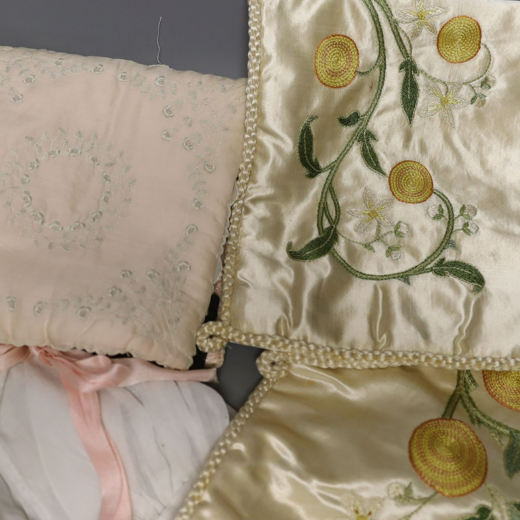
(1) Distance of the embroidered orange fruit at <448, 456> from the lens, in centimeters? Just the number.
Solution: 51.7
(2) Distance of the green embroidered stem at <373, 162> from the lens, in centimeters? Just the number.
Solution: 59.3
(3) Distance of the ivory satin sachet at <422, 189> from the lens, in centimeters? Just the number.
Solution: 58.9
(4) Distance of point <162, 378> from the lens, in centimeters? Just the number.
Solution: 56.0
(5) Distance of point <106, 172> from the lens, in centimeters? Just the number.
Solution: 58.1
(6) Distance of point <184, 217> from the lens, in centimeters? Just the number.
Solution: 57.7
